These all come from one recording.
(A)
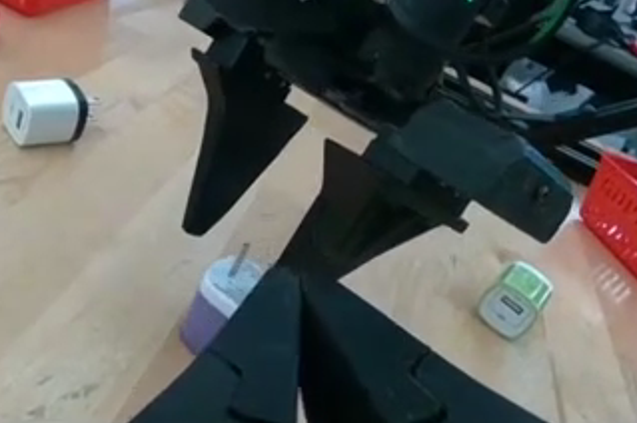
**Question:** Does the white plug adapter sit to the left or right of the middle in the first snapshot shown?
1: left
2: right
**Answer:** 1

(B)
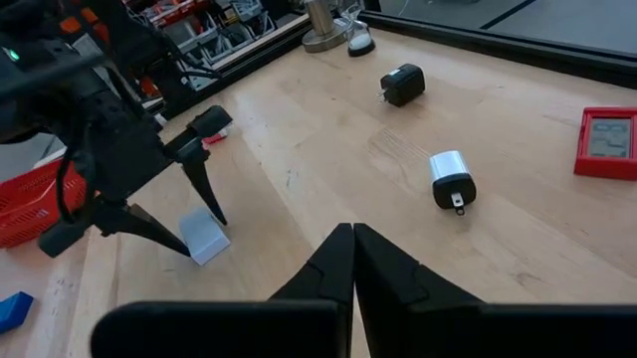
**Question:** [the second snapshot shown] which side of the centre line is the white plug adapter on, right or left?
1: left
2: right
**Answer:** 2

